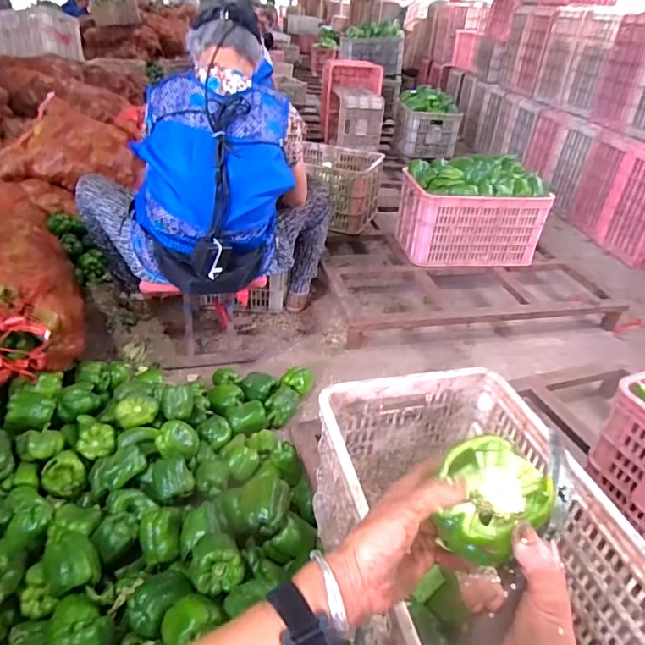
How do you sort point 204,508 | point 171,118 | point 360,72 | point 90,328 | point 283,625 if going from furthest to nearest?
point 360,72
point 90,328
point 171,118
point 204,508
point 283,625

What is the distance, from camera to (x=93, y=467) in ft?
3.655

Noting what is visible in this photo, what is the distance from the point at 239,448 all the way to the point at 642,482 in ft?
2.641

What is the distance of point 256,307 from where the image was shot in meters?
1.782

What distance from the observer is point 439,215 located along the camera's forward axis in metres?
1.707

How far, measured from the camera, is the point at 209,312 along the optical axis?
5.760 ft

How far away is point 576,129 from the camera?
2248 millimetres

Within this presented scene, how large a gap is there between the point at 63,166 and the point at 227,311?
3.959 feet

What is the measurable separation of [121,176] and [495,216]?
1.583 meters

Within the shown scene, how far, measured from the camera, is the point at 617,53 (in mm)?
2025

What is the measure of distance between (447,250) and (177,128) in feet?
3.498

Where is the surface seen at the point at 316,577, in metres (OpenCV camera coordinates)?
(-0.004, 0.184, 0.348)

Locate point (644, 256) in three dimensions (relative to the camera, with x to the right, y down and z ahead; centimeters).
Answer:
(125.7, -25.9, 188.1)

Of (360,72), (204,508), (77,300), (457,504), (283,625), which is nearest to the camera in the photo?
(283,625)

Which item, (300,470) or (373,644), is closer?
(373,644)

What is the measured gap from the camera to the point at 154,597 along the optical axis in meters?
0.761

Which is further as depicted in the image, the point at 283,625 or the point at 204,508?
the point at 204,508

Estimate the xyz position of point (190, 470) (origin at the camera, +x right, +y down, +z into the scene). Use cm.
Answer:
(-28.7, 32.2, 105.0)

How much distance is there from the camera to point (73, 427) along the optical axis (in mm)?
1202

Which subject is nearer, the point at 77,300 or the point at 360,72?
the point at 77,300

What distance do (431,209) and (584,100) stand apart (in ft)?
3.769

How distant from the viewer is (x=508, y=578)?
398 millimetres

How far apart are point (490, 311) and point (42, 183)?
1.967 m
